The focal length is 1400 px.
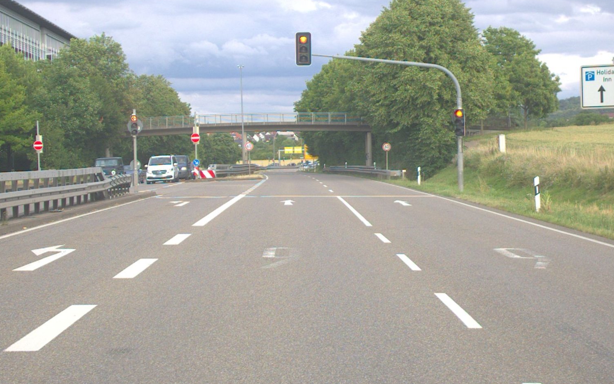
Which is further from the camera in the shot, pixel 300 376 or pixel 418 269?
pixel 418 269

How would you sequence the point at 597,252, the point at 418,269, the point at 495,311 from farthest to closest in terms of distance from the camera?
the point at 597,252
the point at 418,269
the point at 495,311

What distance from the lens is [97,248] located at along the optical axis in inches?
879

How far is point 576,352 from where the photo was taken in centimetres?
1076

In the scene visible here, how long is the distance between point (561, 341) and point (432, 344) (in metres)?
1.10

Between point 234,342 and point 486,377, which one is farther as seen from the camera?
point 234,342

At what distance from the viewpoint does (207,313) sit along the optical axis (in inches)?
522

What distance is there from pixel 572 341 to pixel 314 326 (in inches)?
89.5

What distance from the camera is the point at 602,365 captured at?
1009cm

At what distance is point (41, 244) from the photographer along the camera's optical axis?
931 inches

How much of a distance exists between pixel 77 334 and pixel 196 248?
34.8ft

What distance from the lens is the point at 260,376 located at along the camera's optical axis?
9511 millimetres

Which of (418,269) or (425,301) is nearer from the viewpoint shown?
(425,301)

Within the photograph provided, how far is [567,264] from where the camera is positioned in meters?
18.9

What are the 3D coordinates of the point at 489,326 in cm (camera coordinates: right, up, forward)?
(160, -117, 1228)

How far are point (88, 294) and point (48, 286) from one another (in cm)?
131

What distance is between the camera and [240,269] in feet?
59.5

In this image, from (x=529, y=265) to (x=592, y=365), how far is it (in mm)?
8759

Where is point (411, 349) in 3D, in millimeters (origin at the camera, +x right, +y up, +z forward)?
(814, -1220, 10943)

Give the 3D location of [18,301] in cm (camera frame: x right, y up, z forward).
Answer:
(-297, -111, 1444)

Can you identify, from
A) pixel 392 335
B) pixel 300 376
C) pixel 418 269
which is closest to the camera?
pixel 300 376

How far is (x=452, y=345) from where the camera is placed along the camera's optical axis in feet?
36.6

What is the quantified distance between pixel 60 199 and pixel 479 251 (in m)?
16.9
